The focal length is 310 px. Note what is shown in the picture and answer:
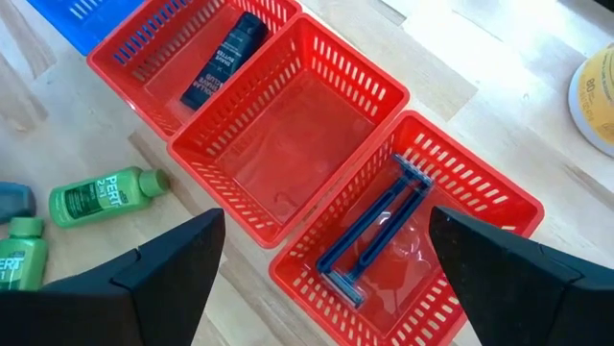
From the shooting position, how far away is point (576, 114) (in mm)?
258

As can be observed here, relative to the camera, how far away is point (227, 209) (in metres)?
0.220

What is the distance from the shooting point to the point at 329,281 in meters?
0.241

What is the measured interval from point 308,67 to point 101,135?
0.700 feet

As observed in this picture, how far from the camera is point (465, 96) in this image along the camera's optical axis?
0.280m

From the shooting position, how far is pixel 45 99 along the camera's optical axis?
32.2cm

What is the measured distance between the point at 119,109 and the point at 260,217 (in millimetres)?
189

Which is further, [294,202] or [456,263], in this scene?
[294,202]

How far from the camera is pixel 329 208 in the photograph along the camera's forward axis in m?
0.216

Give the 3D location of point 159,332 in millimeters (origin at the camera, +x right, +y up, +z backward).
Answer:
(-32, -35, -68)

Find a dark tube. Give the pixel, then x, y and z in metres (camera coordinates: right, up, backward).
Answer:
(216, 62), at (-0.082, 0.101, -0.289)

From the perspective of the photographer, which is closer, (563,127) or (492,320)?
(492,320)

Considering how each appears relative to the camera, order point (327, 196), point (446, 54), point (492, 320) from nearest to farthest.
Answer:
1. point (492, 320)
2. point (327, 196)
3. point (446, 54)

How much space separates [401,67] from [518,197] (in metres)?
0.153

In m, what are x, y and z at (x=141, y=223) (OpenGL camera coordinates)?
(-0.148, -0.046, -0.282)

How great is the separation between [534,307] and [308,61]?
0.842 feet

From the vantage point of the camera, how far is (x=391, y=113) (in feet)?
0.736

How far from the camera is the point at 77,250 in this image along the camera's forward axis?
28.2cm
